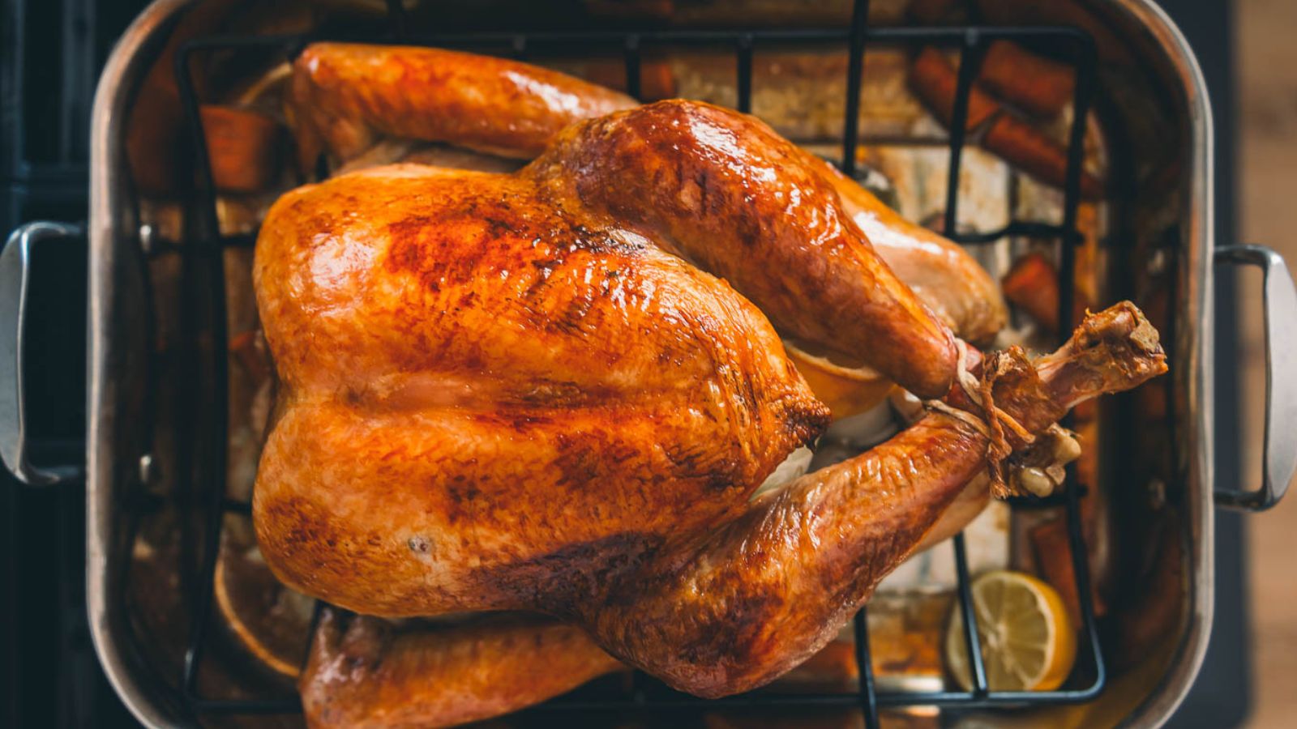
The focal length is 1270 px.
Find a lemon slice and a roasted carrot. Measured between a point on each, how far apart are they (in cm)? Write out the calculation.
Lemon slice: pixel (1015, 634), depth: about 61.9 cm
Roasted carrot: pixel (1035, 153), depth: about 64.4 cm
Gap across the image: about 24.0 cm
Depth gap = 64.4 - 61.9 = 2.5 cm
Total distance = sqrt(gap across the image^2 + depth gap^2) = sqrt(24.0^2 + 2.5^2) = 24.1 cm
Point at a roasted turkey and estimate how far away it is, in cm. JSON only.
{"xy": [611, 375], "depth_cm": 49.1}
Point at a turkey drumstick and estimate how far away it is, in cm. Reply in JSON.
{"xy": [841, 526], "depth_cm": 50.4}
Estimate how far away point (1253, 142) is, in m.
0.77
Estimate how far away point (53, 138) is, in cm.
64.7
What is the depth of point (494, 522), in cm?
49.3
